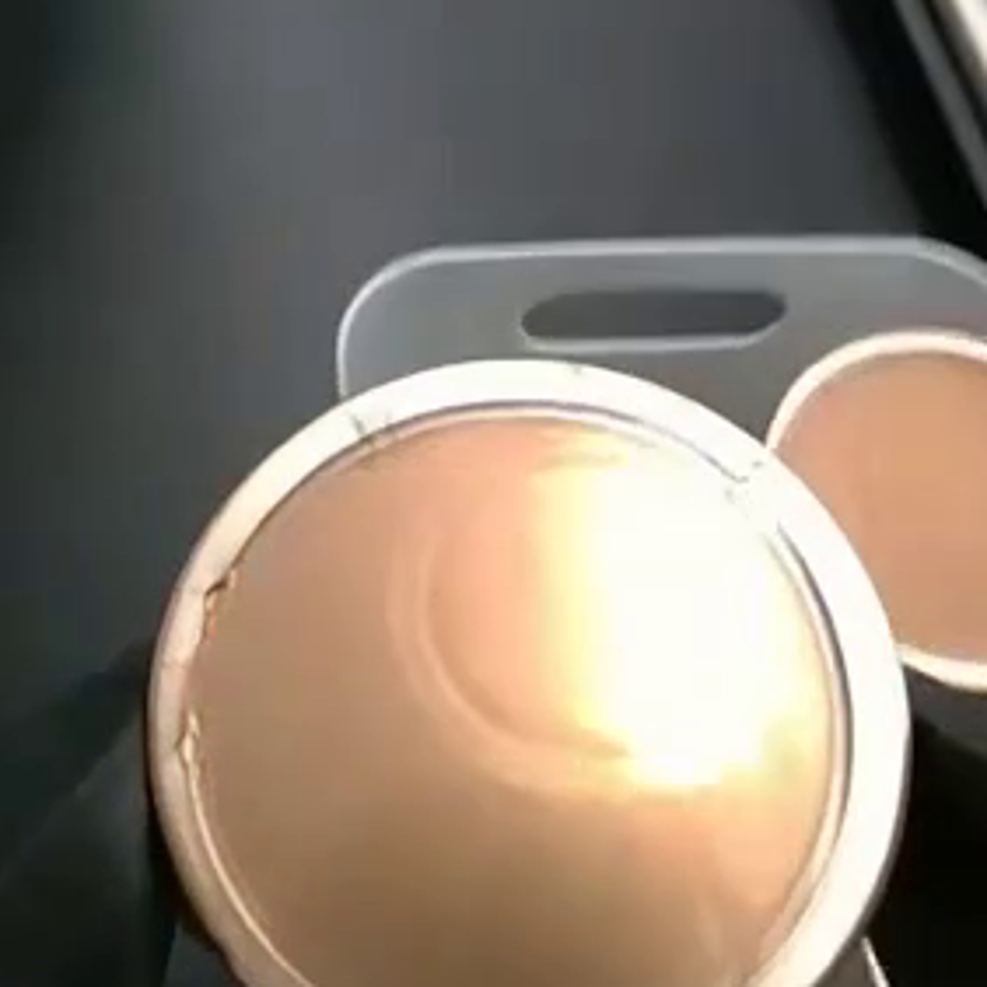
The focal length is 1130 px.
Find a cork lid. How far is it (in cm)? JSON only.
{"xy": [229, 908], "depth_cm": 8.6}
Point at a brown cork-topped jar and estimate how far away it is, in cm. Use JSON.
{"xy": [530, 719], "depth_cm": 8.9}
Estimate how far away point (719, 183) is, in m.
0.349
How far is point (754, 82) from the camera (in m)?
0.369
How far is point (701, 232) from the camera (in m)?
0.340
